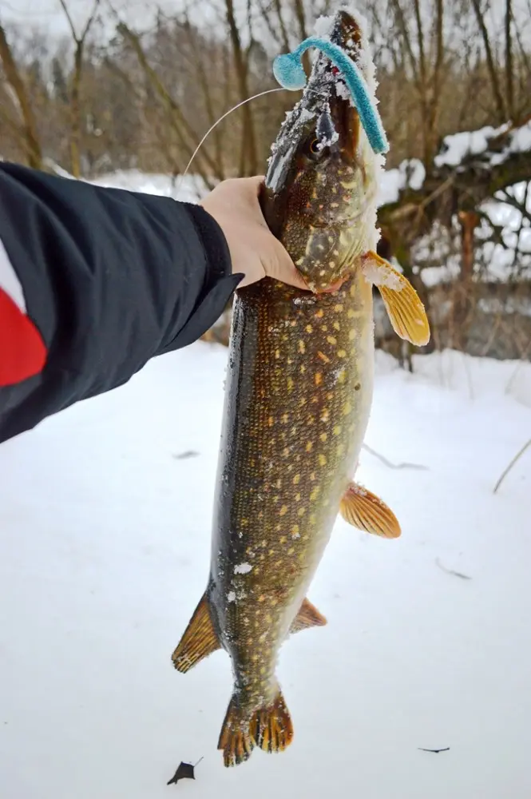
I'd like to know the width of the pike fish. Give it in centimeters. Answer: about 10.1cm
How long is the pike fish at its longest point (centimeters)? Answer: about 53.3cm
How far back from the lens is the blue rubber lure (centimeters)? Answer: about 39.3cm
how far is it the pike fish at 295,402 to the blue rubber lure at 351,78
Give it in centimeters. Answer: about 20.9cm
